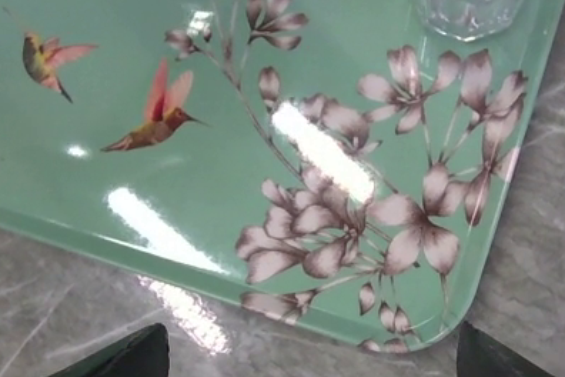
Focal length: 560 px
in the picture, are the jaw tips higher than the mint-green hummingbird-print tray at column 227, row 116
no

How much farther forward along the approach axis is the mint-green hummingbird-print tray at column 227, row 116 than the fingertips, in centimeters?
20.3

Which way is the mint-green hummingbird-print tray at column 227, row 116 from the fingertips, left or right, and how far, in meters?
left 0.057

